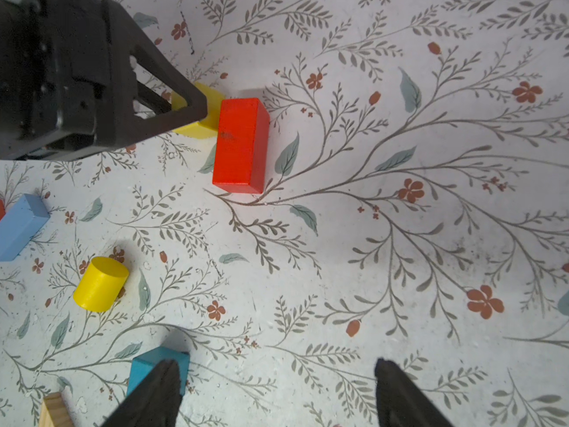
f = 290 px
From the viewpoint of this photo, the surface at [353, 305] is 199 millimeters away.
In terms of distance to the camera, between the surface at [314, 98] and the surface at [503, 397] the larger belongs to the surface at [314, 98].
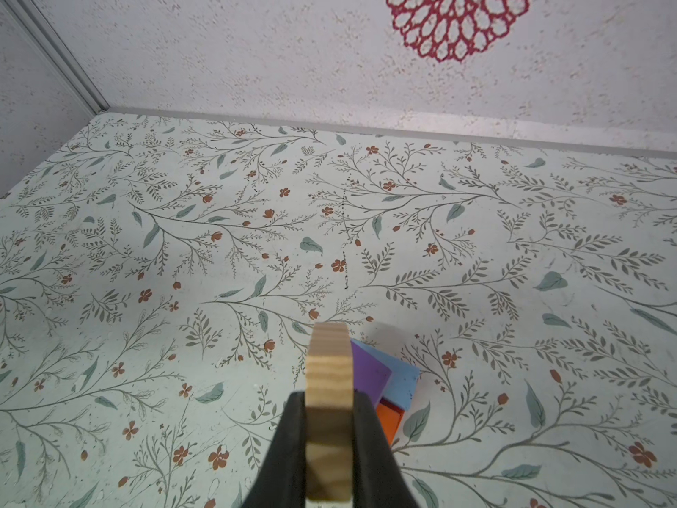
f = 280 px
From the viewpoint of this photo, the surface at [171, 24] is 453 millimeters away.
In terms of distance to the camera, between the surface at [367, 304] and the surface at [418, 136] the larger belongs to the surface at [418, 136].
